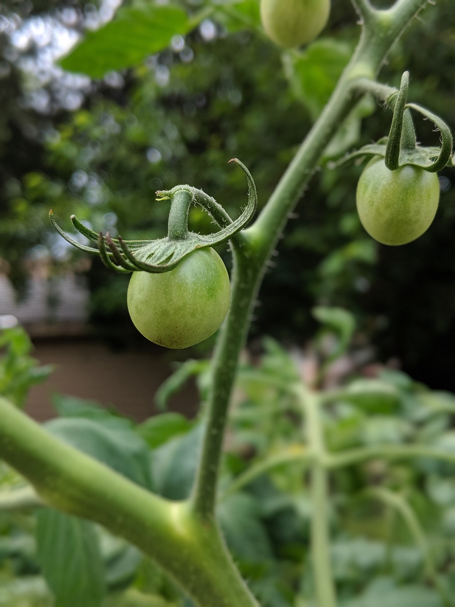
Could you tell me the width of the oval green tomato at (181, 299) in m? Answer: 0.016
Where along the depth axis is the tomato calyx at (177, 231), counting from the camera in m? Answer: 0.117
Which is nearest the camera out of the oval green tomato at (181, 299) and the drooping leaf at (127, 39)? Answer: oval green tomato
